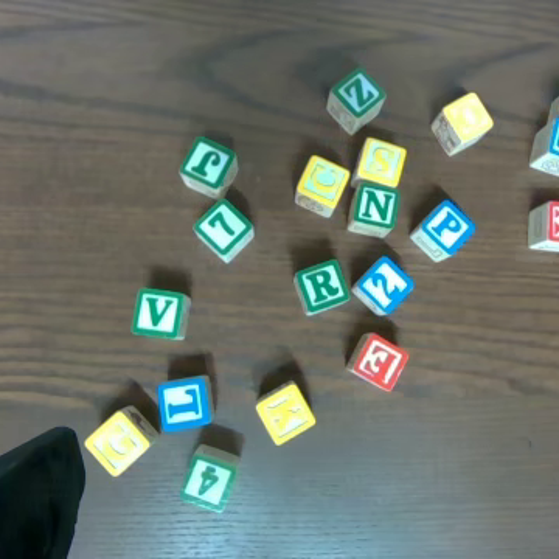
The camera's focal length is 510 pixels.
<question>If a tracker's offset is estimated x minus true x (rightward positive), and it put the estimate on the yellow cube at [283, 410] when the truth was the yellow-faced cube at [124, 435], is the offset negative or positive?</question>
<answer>Positive</answer>
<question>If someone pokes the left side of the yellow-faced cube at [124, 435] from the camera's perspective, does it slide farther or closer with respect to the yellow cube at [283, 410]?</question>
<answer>Closer</answer>
